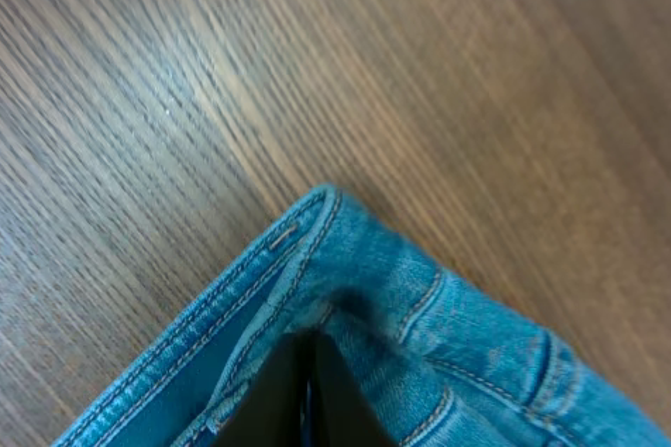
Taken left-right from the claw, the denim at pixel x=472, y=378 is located 0.047 m to the right.
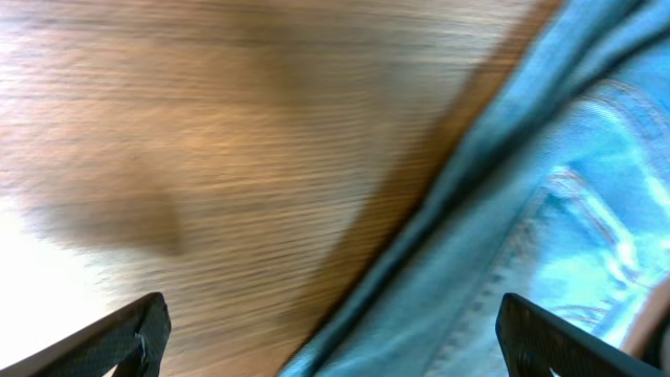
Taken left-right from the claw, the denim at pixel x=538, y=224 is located 0.091 m to the right.
